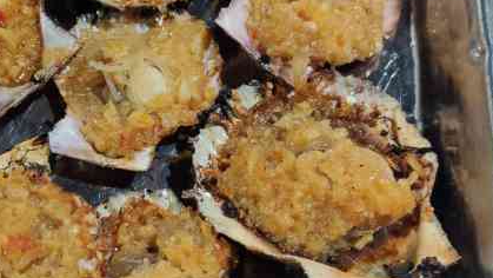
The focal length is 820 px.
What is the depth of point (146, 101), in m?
0.324
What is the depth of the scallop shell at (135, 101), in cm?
33.7
